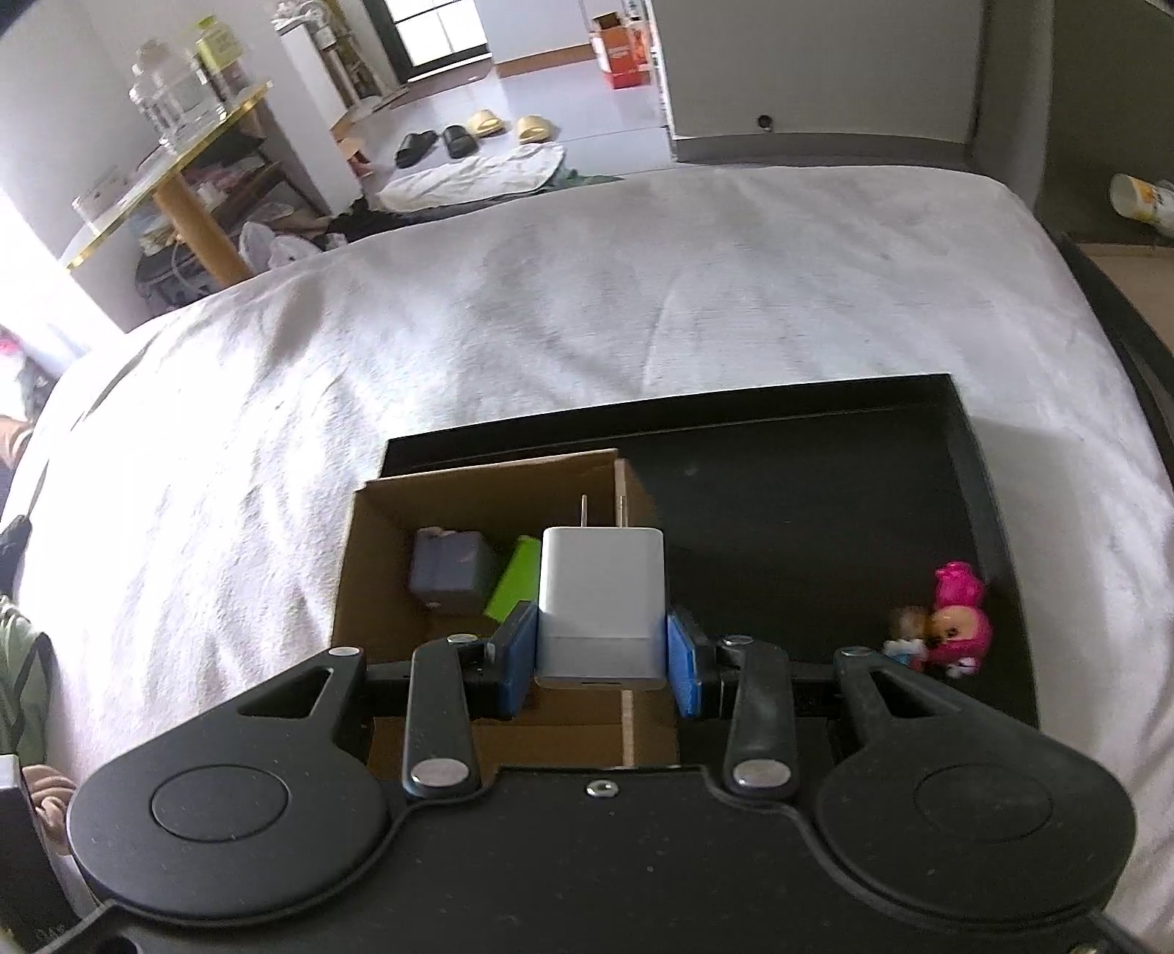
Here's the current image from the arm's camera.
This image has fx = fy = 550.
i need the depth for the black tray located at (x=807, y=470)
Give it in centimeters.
33.0 centimeters
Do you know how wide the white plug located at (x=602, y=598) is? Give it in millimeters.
29 millimeters
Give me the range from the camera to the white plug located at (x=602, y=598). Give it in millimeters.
125 millimeters
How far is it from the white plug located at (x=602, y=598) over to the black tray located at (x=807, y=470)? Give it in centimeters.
24.5 centimeters
